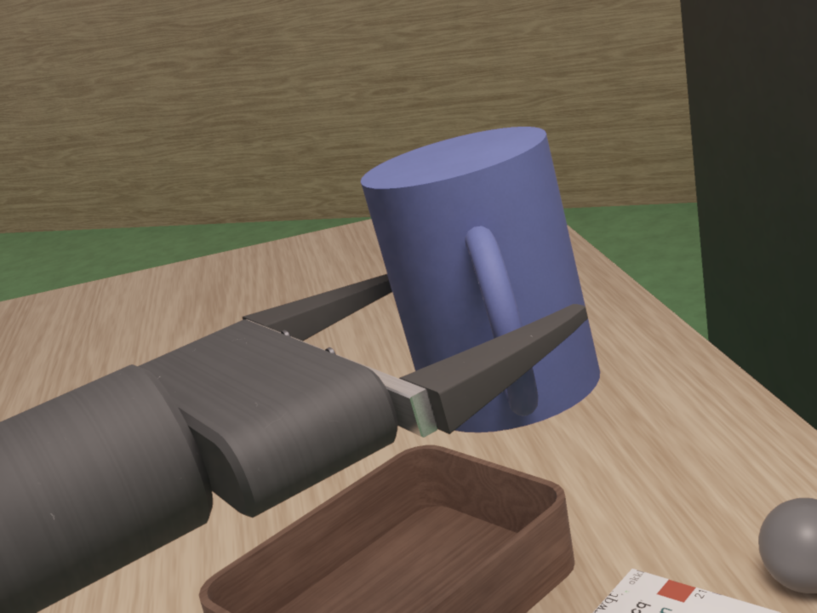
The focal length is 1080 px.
Operator: At what distance from the camera does the mug at (437,274) appear?
Robot: ~0.378 m
Operator: Estimate how far the mug at (437,274) lies from point (277,67) in the physical scene.
Robot: ~3.484 m
Operator: Work out how far point (775,31) is from the camera's viewpoint.
Robot: ~1.310 m
Operator: Next, the distance between point (348,604) and point (311,547).
Robot: ~0.048 m
Operator: the depth at point (348,604)?
Robot: ~0.721 m
Operator: I want to know how far point (269,122) is from point (222,46).
Robot: ~0.307 m
Operator: how far apart point (505,527) and point (775,31)
Robot: ~0.822 m
Operator: Point (277,67) or point (311,547), which one's closer?
Robot: Point (311,547)
